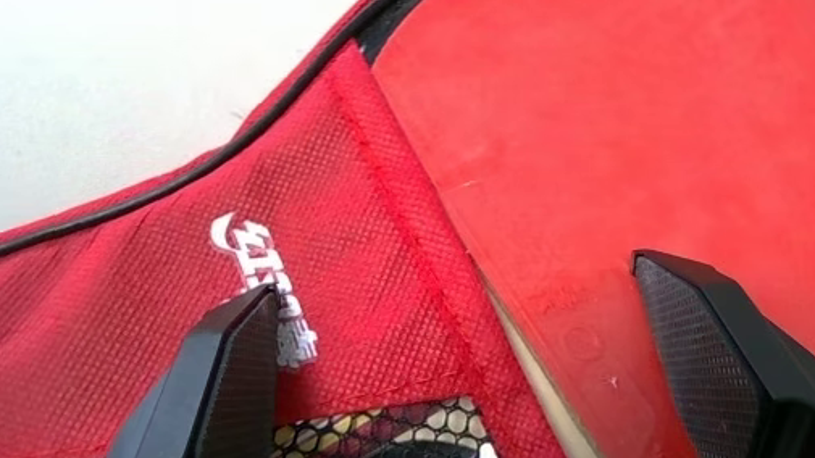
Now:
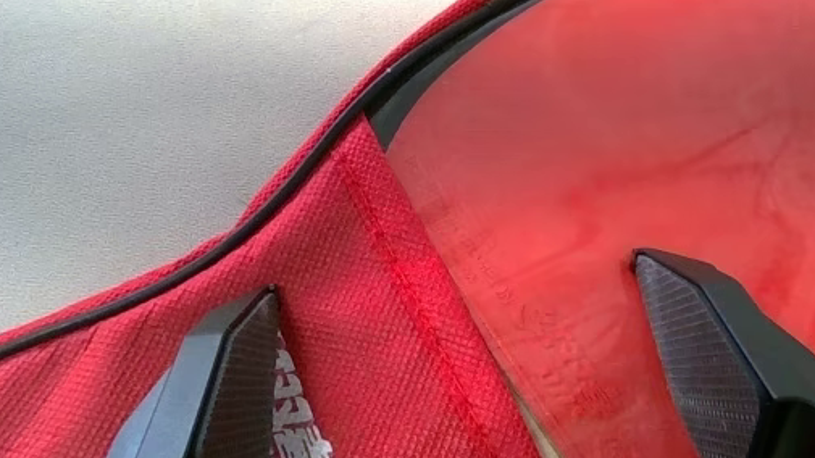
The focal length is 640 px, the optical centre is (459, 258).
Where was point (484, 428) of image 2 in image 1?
[458, 317]
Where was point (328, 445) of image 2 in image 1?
[314, 335]
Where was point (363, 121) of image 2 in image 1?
[352, 43]
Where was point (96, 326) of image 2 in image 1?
[98, 227]
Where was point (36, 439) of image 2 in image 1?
[40, 324]
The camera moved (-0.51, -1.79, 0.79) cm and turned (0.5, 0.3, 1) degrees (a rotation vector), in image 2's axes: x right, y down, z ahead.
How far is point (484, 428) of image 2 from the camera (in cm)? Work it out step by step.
In image 1: (458, 317)
Lens distortion: small
With the camera's turn undone = (458, 317) rotated by (-0.5, -0.3, -1) degrees = (456, 323)
Shift in y = 323 − 428 = -105 px
Pixels from centre = 323 − 258 = 65 px
Depth = (focal length × move down − pixels from centre × move ahead) / shift = (640 × (-1.79) − 65 × 0.79) / (-105) = (-1145.6 − 51.35) / (-105) = -1196.95 / (-105) = 11.4 cm
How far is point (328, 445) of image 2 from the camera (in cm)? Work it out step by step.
In image 1: (314, 335)
Lens distortion: small
With the camera's turn undone = (314, 335) rotated by (-0.5, -0.3, -1) degrees = (312, 343)
Shift in y = 343 − 445 = -102 px
Pixels from centre = 343 − 258 = 85 px
Depth = (focal length × move down − pixels from centre × move ahead) / shift = (640 × (-1.79) − 85 × 0.79) / (-102) = (-1145.6 − 67.15) / (-102) = -1212.75 / (-102) = 11.9 cm
